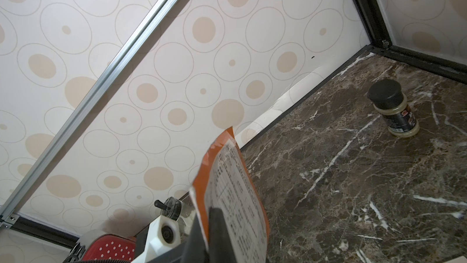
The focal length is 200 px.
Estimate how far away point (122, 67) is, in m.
0.468
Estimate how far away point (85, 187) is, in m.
0.691
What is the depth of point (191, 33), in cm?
49.1
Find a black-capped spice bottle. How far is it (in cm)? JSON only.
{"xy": [386, 95], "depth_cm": 29.9}
